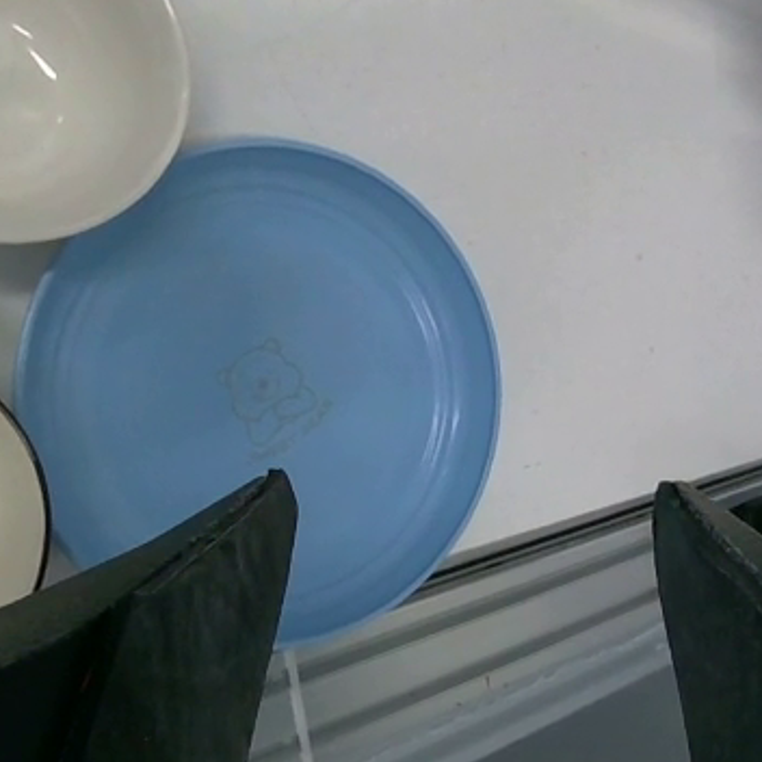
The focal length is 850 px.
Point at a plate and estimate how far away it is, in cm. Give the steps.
Position in the image: (278, 312)
Edge pixels: (39, 291), (485, 471)
Size in pixels = √((485 - 39)² + (471 - 291)²) = 481 px
Actual size ≈ 19.7 cm
Distance = focal length · actual size / size in pixels = 850 · 19.7 / 481 = 34.8 cm
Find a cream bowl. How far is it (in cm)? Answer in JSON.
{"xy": [3, 63], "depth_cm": 29.6}
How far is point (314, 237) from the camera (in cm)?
36.0
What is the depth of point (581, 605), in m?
0.463
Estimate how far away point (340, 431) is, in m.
0.371
